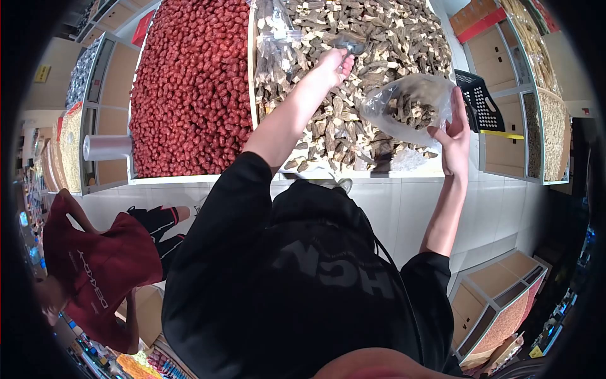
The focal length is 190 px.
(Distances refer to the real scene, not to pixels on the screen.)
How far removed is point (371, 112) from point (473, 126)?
941 millimetres

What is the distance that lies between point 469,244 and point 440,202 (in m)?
2.141

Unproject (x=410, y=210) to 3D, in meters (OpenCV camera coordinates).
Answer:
(0.872, 0.221, 1.473)

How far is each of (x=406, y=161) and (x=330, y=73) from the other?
1.334 ft

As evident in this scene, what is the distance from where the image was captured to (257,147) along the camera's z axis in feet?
0.975

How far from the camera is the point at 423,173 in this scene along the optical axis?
0.604 meters

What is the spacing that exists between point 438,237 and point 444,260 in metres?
0.059

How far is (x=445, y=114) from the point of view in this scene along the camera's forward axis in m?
0.257

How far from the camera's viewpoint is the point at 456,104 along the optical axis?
0.238 m

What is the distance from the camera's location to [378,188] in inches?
57.80

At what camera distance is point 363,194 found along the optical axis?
4.944ft

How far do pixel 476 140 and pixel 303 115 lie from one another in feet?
6.869

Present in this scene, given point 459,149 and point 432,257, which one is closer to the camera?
point 459,149

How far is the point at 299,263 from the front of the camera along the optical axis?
0.229 meters

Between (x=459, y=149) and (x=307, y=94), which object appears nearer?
(x=459, y=149)

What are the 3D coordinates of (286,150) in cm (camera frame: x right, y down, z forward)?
(-3.8, -5.9, 32.8)

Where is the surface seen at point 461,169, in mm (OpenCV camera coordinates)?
(259, -26, 250)

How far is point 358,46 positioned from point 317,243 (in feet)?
1.503

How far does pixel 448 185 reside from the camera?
11.33 inches

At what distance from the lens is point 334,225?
442mm
